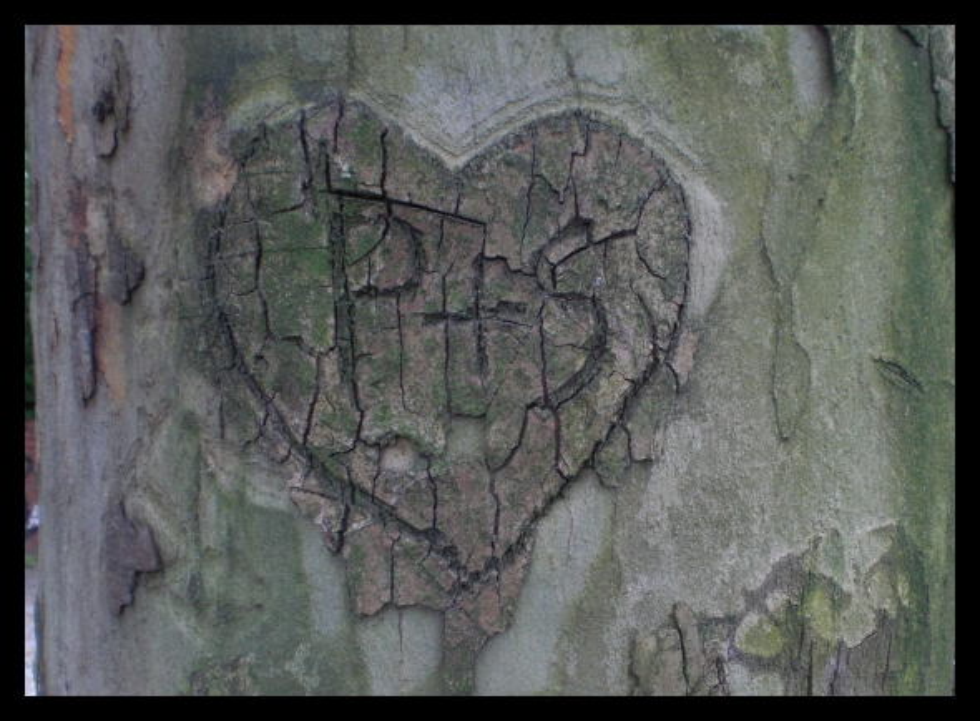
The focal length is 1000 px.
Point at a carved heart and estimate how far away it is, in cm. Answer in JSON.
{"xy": [444, 333], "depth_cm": 47.4}
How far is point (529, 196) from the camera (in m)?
0.473
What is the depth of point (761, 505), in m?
0.488
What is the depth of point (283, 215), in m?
0.474
